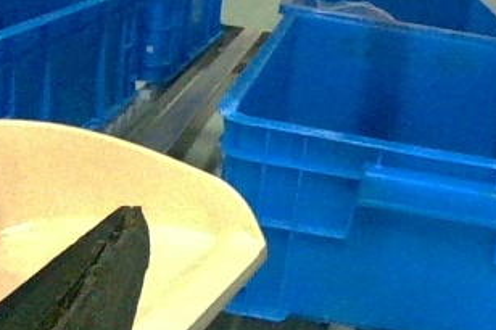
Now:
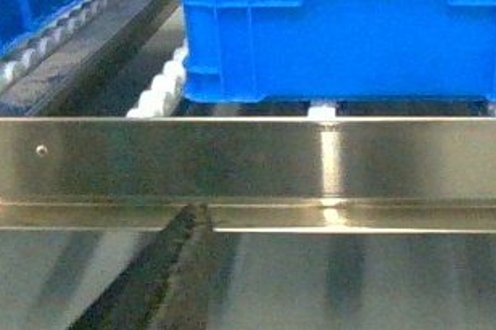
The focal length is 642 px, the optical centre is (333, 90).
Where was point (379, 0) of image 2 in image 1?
[425, 247]
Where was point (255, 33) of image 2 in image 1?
[291, 252]
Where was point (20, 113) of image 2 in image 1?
hidden
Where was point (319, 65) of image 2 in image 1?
[350, 293]
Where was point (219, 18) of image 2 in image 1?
hidden
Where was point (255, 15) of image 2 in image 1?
[296, 236]
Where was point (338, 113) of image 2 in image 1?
out of view
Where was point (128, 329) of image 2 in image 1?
on the gripper
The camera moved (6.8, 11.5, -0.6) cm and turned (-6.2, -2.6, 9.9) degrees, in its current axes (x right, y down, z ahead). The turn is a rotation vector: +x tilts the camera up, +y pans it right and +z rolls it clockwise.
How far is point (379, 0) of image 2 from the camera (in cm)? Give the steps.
Match in image 1: (425, 247)
Lens distortion: small
Corrected for the turn = (425, 247) rotated by (6.2, 2.6, -9.9) degrees = (472, 156)
Parallax in y = 156 - 0 = 156 px
Pixels from centre = 156 - 90 = 66 px
Depth = (focal length * move down - pixels from centre * move ahead) / parallax = (642 * 11.5 - 66 * (-0.6)) / 156 = (7383 - (-39.6)) / 156 = 7422.6 / 156 = 47.6 cm
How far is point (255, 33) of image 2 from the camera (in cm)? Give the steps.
Match in image 1: (291, 252)
Lens distortion: small
Corrected for the turn = (291, 252) rotated by (6.2, 2.6, -9.9) degrees = (343, 182)
Parallax in y = 182 - 33 = 149 px
Pixels from centre = 182 - 90 = 92 px
Depth = (focal length * move down - pixels from centre * move ahead) / parallax = (642 * 11.5 - 92 * (-0.6)) / 149 = (7383 - (-55.2)) / 149 = 7438.2 / 149 = 49.9 cm
